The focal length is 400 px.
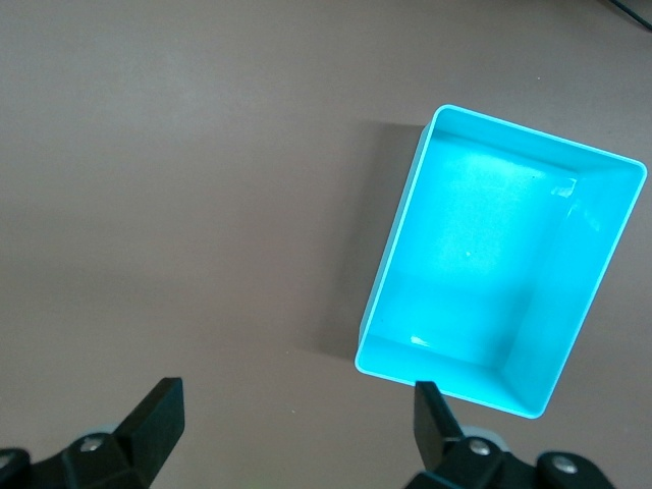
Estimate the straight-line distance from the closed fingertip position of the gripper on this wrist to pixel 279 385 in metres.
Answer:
0.452

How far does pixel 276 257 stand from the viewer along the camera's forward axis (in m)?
0.552

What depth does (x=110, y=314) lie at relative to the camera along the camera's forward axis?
22.61 inches

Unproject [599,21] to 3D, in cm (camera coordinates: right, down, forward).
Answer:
(33.7, -27.9, 48.6)

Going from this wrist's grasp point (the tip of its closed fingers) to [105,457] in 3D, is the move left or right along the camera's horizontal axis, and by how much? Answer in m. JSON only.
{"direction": "left", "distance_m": 0.047}

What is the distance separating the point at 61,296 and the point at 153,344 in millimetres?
150

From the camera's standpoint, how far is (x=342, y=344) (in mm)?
572

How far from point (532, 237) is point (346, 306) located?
27.1 centimetres

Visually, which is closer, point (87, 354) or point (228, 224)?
point (228, 224)

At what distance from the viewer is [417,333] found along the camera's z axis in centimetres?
56.4

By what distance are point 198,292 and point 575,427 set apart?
0.592 m

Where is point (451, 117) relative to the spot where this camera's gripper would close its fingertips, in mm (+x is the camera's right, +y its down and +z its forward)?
(150, -205, 279)

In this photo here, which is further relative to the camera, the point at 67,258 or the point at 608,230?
the point at 67,258

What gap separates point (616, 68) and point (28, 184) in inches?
31.40

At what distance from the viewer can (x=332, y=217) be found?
21.28 inches

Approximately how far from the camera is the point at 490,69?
500 mm

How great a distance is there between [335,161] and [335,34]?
0.159m

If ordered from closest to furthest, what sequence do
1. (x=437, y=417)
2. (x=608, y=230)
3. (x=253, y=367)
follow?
(x=437, y=417) < (x=608, y=230) < (x=253, y=367)

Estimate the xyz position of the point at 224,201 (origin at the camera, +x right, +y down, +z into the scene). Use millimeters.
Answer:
(-142, -62, 541)

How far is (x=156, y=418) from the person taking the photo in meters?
0.126

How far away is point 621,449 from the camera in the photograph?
1.927ft

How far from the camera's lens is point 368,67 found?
0.504 meters

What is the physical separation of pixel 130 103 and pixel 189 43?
0.112 m

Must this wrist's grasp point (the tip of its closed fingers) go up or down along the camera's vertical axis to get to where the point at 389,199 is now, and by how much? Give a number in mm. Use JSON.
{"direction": "up", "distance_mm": 123}

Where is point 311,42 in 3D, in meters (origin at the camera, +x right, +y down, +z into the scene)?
(-0.022, -0.260, 0.501)

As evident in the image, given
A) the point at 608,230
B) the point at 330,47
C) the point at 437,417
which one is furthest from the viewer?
the point at 330,47

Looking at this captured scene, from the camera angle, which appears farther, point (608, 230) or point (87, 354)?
point (87, 354)
